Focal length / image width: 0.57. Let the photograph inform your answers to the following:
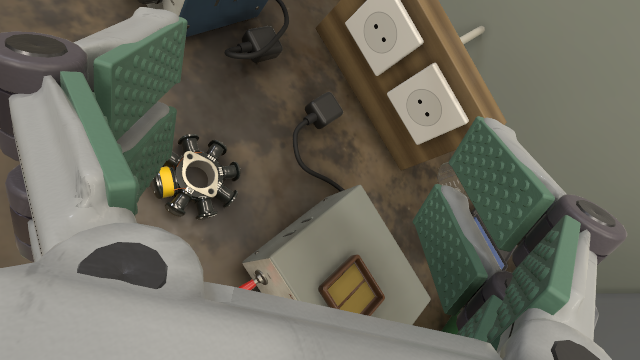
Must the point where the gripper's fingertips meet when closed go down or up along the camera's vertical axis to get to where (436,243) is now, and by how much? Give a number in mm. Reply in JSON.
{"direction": "down", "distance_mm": 35}

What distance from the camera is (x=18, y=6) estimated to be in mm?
352

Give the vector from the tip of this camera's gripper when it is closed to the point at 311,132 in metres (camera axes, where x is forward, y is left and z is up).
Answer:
(0.372, 0.011, 0.052)

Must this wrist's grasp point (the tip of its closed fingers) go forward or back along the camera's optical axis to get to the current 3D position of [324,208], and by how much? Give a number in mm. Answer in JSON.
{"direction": "forward", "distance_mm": 276}

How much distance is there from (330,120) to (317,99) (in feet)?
0.101

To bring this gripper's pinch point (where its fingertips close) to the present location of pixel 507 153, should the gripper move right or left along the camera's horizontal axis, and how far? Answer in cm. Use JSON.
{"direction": "right", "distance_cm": 5.5}

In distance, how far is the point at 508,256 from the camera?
658 millimetres

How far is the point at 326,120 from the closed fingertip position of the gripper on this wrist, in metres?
0.343

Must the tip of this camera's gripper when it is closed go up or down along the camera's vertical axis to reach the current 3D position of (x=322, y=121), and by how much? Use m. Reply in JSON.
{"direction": "up", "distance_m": 0.061}

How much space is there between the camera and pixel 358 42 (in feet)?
1.644

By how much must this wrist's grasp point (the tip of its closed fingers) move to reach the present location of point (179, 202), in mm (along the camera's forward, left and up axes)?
(234, 136, -34)

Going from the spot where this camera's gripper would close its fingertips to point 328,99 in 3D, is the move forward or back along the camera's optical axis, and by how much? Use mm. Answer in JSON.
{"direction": "forward", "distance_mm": 345}

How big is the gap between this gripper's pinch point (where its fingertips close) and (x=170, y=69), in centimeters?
5.1

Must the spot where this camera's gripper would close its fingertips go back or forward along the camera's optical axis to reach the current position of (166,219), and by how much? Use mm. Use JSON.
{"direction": "forward", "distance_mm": 246}

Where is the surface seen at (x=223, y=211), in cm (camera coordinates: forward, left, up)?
(40.8, 10.6, -3.4)

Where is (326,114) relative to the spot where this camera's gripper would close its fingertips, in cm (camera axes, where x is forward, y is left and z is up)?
(33.8, -0.9, 7.0)

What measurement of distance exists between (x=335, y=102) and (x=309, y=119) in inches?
1.79

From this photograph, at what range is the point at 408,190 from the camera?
1.881ft

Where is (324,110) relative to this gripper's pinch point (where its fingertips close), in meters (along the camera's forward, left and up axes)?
(0.338, -0.006, 0.075)
